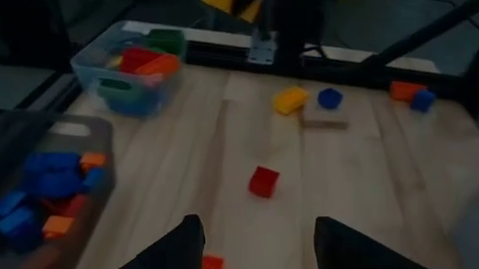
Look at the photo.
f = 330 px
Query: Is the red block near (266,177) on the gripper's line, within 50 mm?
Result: no
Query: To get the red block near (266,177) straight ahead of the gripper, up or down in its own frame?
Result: down
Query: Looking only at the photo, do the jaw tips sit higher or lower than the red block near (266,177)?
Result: lower
